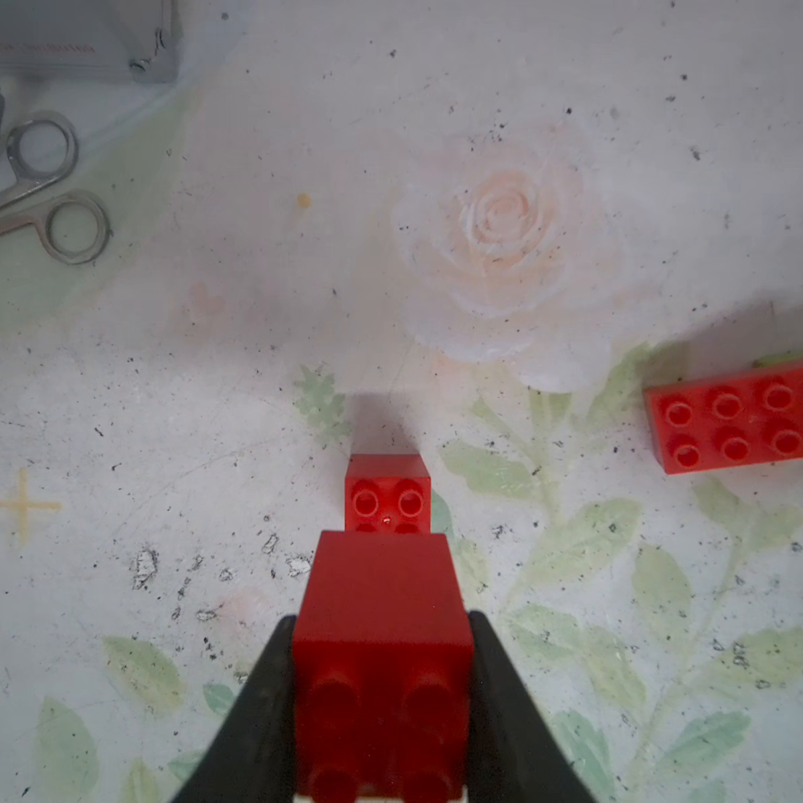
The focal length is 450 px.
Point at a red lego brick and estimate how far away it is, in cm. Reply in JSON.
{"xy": [770, 413], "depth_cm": 17.3}
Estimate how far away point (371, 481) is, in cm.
16.5
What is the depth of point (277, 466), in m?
0.20
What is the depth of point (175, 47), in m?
0.19
